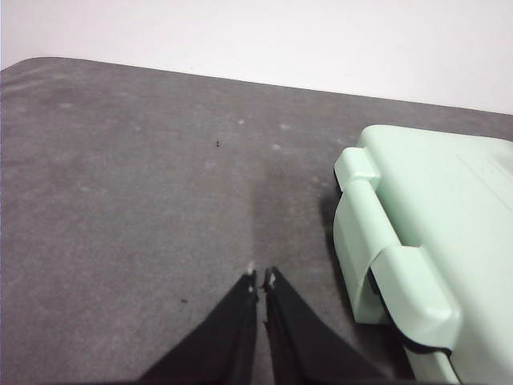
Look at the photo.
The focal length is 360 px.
Question: Please estimate how far the mint-green griddle at x=425, y=233 lies ahead of the gripper tips along its pointing axis.
Answer: 0.087 m in the pointing direction.

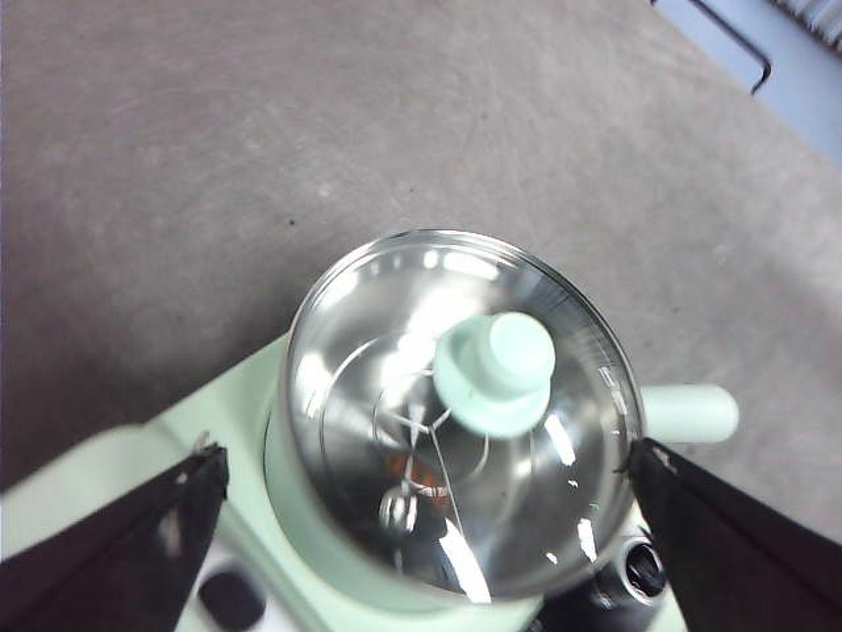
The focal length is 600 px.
Question: Please estimate how far the green knob lies ahead of the gripper tips along its pointing axis.
Answer: 0.086 m in the pointing direction.

